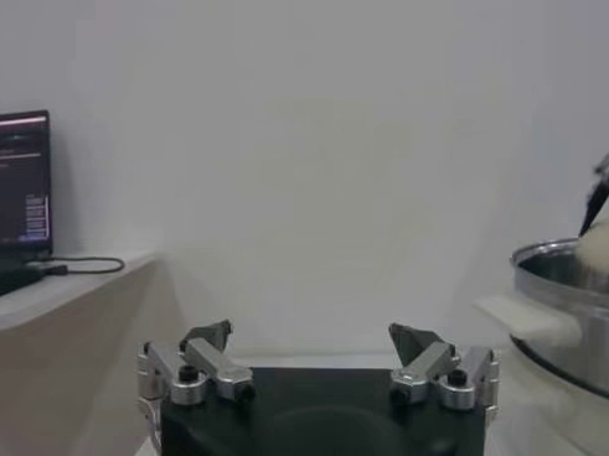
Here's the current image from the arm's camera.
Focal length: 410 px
Q1. Would you say the surface at column 30, row 430 is behind the surface at column 490, row 162, depth-wise, from the camera's view? True or false?
A1. True.

Q2. So how far is the surface at column 220, row 37 from the surface at column 30, row 430?
A2. 32.8 in.

Q3. How much distance separates the camera from the surface at column 464, row 298?
A3. 26.6 in.

